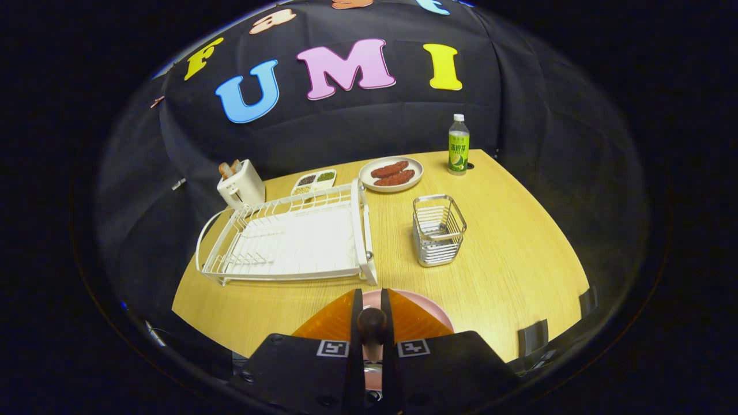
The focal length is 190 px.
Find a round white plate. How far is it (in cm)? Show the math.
Position in the image: (383, 162)
Opposite edges: (359, 174), (422, 174)
Apparent size = 422 - 359 = 63 px
Real size: about 19.0 cm
Depth = focal length * real size / apparent size = 190 * 19.0 / 63 = 57.3 cm
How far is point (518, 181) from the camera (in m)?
0.456
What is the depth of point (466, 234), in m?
0.356
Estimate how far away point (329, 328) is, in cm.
8.4
